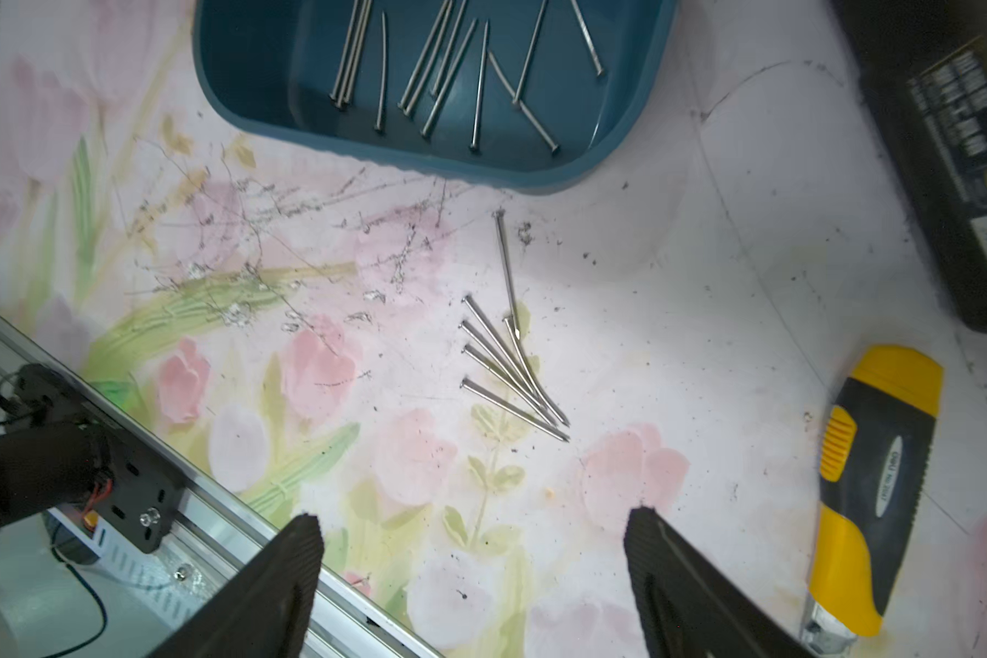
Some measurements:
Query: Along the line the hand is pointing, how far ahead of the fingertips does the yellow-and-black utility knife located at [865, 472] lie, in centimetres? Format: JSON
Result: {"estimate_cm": 6.6}
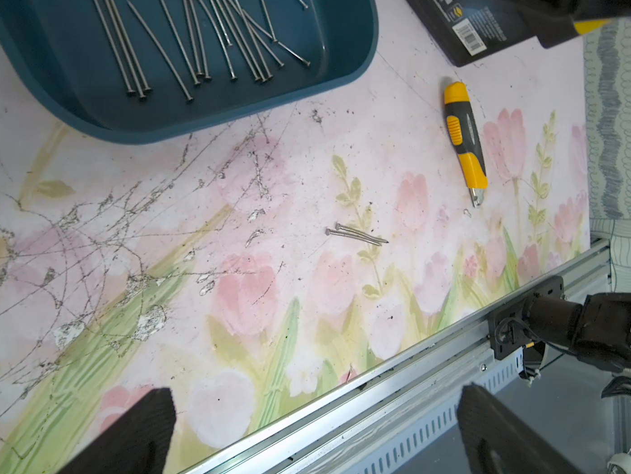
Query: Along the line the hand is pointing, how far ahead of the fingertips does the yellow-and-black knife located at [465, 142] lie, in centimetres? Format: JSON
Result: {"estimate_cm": 32.8}
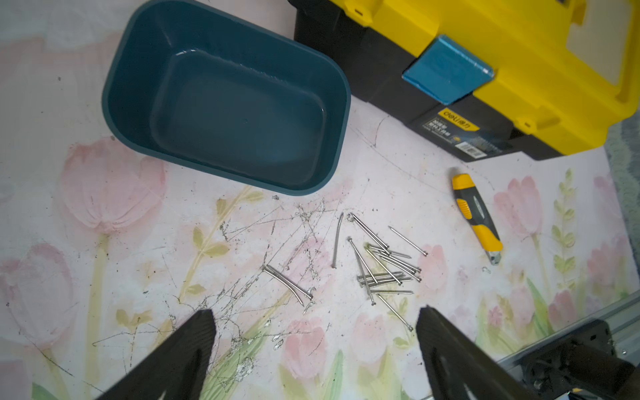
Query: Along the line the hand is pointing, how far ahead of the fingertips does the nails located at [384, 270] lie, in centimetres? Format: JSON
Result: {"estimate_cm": 18.9}
